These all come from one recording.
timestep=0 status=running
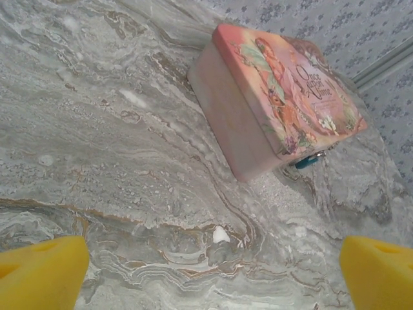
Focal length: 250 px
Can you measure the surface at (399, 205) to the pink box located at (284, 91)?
44.8cm.

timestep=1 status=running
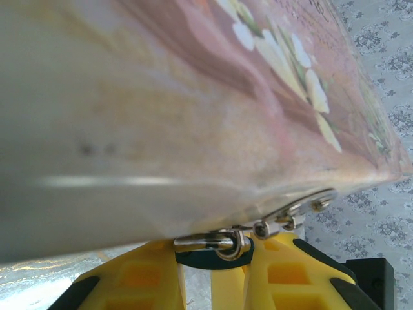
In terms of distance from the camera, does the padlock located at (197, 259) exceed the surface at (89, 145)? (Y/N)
Y.

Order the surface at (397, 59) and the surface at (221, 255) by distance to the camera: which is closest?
The surface at (221, 255).

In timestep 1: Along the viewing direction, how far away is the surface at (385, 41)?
52.2cm.

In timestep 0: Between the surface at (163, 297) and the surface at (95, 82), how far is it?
22.2cm.

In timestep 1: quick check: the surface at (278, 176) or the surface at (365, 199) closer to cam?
The surface at (278, 176).

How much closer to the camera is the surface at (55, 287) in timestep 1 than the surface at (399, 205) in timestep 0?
38.9cm.

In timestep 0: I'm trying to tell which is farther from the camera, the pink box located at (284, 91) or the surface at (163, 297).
The pink box located at (284, 91).

